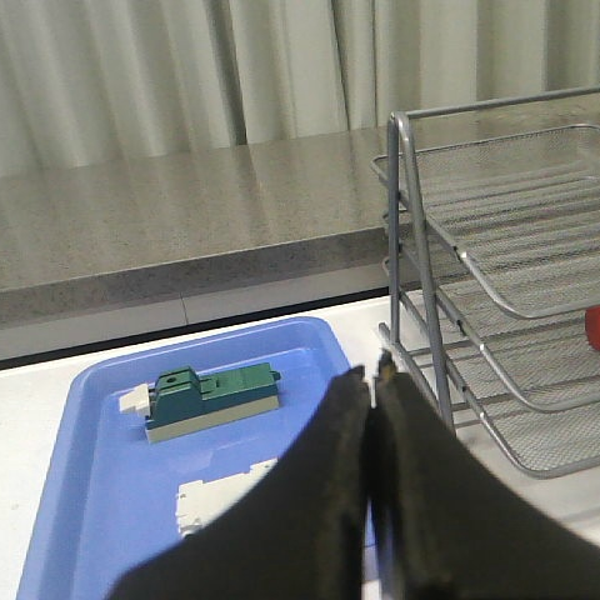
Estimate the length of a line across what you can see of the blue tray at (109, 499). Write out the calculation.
Real span ≈ 32.3 cm
Edges: (31, 540), (295, 317)
Span in pixels = √((295 − 31)² + (540 − 317)²) = 346 px
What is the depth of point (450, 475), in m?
0.08
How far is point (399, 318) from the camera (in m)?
0.64
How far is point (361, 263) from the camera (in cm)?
76.2
